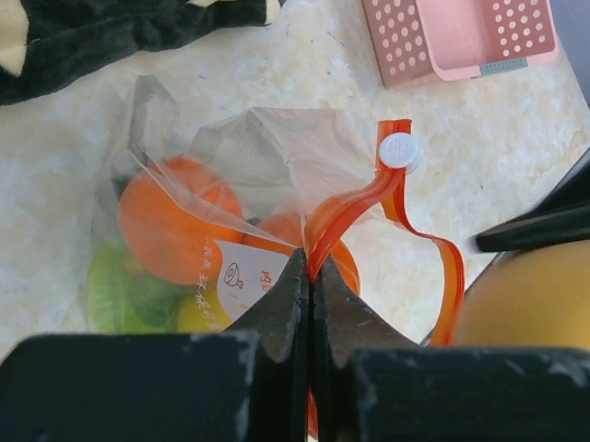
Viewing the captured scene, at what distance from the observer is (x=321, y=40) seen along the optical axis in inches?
16.97

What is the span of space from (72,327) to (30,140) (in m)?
0.14

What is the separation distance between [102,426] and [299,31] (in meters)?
0.44

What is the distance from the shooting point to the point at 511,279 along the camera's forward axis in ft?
0.42

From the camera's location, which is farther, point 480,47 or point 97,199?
point 480,47

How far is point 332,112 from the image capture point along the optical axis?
1.418 ft

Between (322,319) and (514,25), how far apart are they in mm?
568

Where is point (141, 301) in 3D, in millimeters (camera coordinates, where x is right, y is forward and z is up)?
(-110, 311, -58)

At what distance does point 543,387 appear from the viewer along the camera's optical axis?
3.1 centimetres

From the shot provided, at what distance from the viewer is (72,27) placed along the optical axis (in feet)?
0.86

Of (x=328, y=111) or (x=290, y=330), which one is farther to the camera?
(x=328, y=111)

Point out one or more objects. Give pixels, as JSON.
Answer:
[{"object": "clear zip-top bag", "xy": [208, 164]}, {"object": "red-orange zipper", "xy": [393, 200]}]

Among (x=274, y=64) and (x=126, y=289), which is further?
(x=274, y=64)

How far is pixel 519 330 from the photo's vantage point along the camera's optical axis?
0.383 ft

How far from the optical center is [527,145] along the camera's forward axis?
57.7 centimetres

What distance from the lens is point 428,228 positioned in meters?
0.49

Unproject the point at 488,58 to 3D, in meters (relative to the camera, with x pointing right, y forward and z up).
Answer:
(0.254, 0.540, 0.213)

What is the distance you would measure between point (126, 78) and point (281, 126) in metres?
0.14
